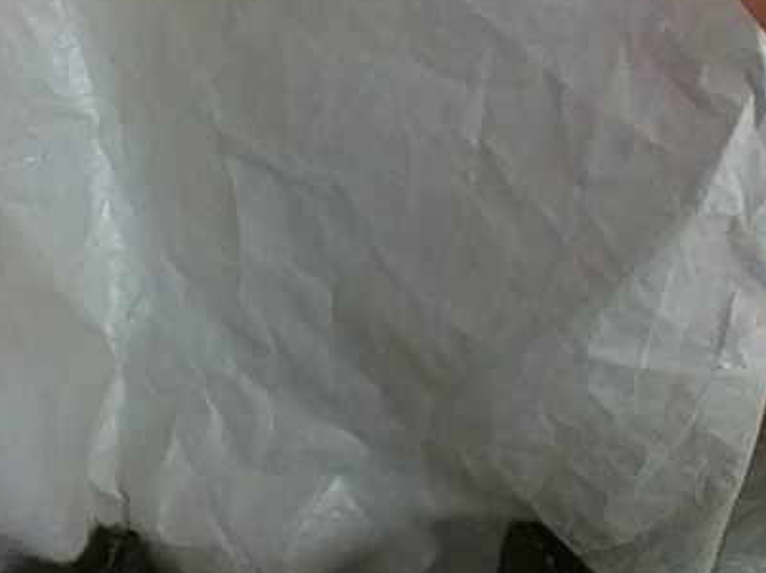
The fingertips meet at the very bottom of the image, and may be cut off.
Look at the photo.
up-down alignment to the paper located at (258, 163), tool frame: Up: 5.5 cm
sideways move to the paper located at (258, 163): Left: 1.0 cm
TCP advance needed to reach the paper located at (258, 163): 2.9 cm
